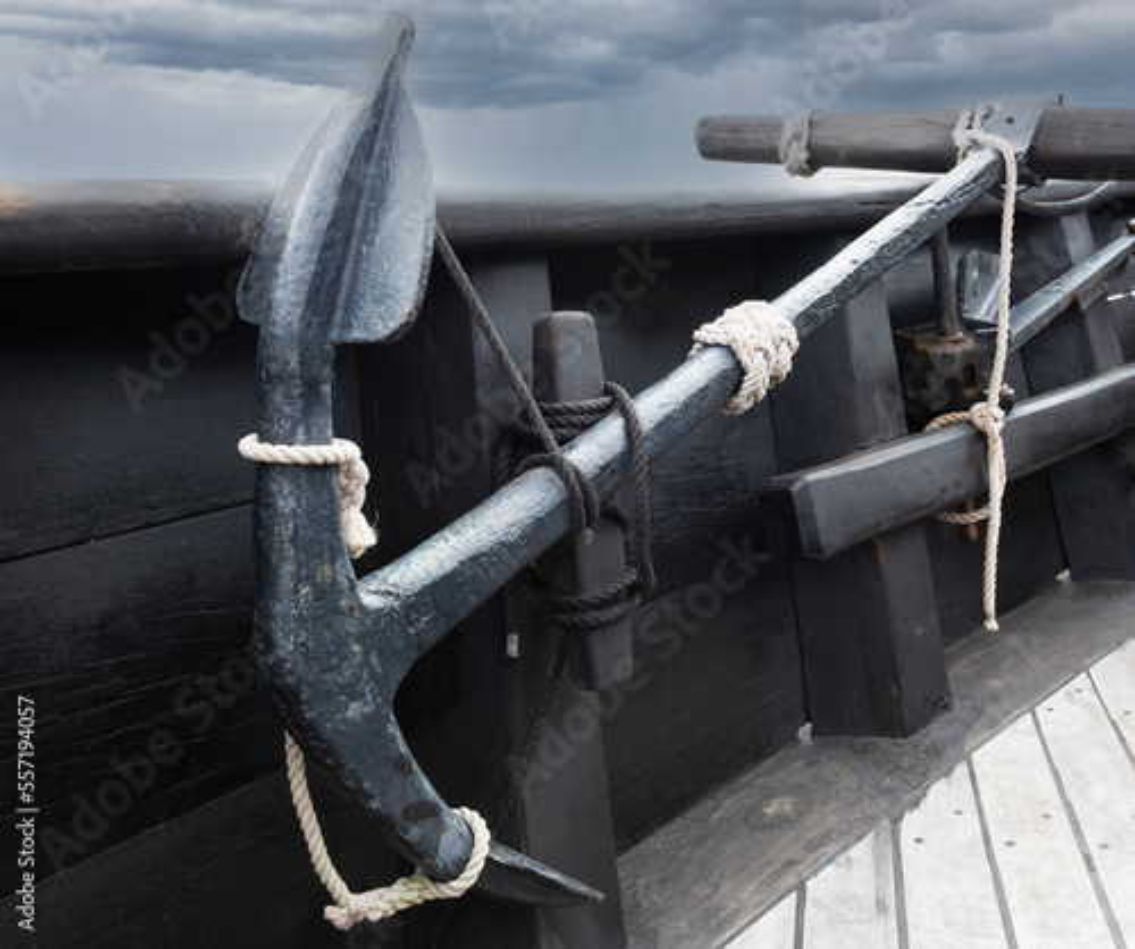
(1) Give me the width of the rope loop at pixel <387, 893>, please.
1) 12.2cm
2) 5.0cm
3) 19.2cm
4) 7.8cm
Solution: 3
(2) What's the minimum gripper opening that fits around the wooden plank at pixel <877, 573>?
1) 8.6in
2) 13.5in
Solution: 1
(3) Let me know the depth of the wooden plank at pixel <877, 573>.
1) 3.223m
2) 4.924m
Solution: 1
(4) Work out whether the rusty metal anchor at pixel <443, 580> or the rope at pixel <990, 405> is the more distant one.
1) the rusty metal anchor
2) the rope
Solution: 2
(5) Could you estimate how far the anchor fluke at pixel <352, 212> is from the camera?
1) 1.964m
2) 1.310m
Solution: 1
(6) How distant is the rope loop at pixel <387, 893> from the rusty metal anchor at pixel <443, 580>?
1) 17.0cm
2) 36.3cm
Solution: 2
